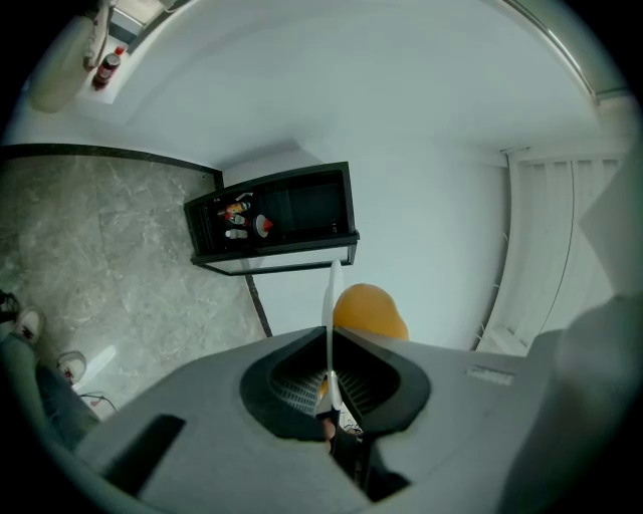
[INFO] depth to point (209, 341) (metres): 0.815
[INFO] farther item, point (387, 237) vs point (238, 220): point (387, 237)
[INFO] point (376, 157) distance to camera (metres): 0.897
